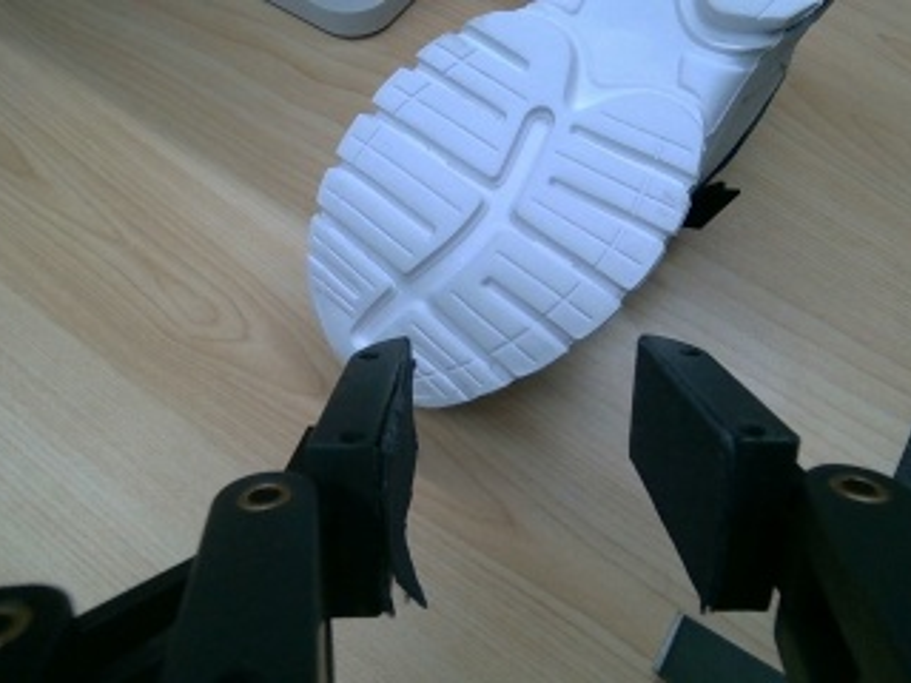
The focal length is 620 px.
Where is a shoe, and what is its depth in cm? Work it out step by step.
Pixel: (536, 146)
Endpoints: (419, 64), (668, 239)
Size in pixels = √((668 − 419)² + (239 − 64)²) = 304 px
Physical size ≈ 9.0 cm
Depth = focal length × physical size ÷ size in pixels = 620 × 9.0 ÷ 304 = 18.4 cm
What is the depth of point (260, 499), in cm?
7.1
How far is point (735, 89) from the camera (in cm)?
17.1
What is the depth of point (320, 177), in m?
0.255
